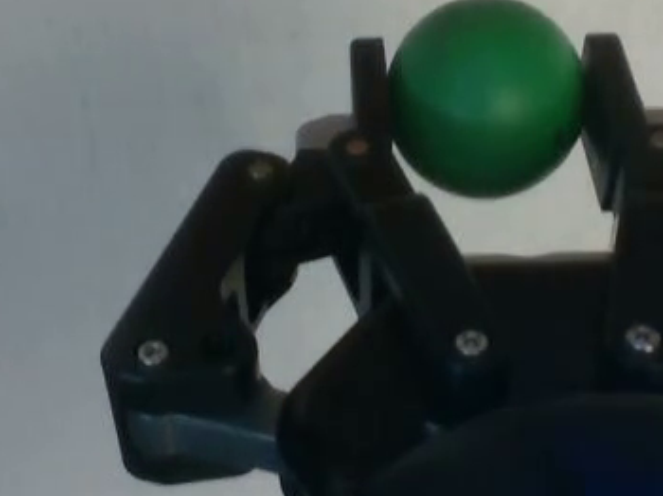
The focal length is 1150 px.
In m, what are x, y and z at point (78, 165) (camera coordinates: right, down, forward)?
(-0.101, -0.033, 0.463)

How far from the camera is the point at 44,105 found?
445mm

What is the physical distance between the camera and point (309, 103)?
17.60 inches

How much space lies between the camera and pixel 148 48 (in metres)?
0.430

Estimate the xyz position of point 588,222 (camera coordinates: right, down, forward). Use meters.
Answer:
(0.109, -0.011, 0.490)

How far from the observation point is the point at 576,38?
1.422 feet

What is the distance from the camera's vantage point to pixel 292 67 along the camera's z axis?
1.434ft

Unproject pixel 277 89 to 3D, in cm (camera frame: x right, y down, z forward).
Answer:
(-2.1, -6.1, 44.3)

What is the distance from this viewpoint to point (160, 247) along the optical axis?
1.610 ft

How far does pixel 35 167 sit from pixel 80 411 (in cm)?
14.3

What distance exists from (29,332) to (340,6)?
0.693 feet

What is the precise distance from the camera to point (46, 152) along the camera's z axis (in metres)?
0.459

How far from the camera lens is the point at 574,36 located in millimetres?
433

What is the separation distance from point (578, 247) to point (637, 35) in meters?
0.102

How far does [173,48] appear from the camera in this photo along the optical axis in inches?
16.94

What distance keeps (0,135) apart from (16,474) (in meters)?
0.204
